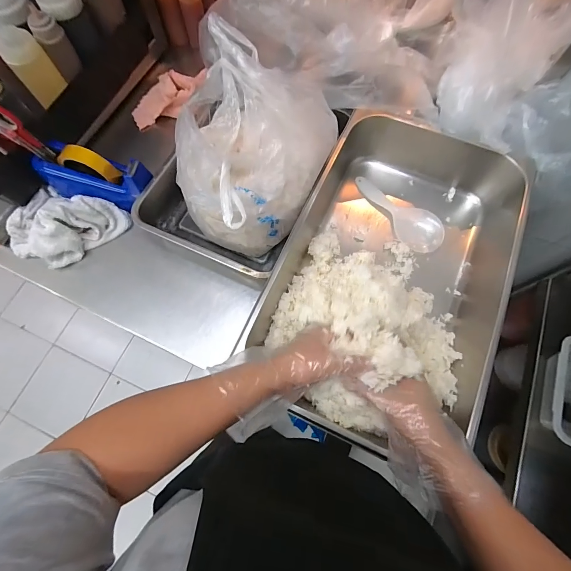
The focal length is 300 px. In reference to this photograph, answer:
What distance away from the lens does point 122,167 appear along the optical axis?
53.8cm

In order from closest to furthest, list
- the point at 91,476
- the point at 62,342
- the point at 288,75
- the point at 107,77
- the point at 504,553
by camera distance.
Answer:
the point at 91,476 < the point at 504,553 < the point at 288,75 < the point at 107,77 < the point at 62,342

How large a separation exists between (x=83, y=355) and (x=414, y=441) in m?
1.569

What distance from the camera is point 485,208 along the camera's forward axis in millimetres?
576

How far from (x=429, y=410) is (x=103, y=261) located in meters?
0.592

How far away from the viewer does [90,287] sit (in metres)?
0.573

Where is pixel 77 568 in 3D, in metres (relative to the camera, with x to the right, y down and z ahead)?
(-0.117, 0.159, 0.171)

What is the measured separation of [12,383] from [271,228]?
1.677 metres

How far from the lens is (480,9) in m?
0.485

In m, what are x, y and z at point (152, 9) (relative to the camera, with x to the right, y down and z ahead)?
(-0.297, -0.613, 0.672)

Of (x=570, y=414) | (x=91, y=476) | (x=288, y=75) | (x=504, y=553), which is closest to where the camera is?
(x=91, y=476)

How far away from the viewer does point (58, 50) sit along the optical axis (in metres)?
0.526

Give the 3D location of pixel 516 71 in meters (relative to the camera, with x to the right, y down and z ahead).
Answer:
(0.379, -0.349, 0.501)

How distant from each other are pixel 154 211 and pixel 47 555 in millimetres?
503

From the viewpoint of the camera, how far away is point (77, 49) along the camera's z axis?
552 millimetres

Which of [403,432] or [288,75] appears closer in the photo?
[403,432]

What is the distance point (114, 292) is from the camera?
1.854 feet

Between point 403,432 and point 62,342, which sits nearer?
point 403,432

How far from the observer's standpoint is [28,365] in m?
1.460

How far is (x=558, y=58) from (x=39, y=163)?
34.62 inches

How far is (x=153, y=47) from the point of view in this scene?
2.314ft

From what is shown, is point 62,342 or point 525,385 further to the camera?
point 62,342

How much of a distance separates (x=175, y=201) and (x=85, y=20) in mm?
351
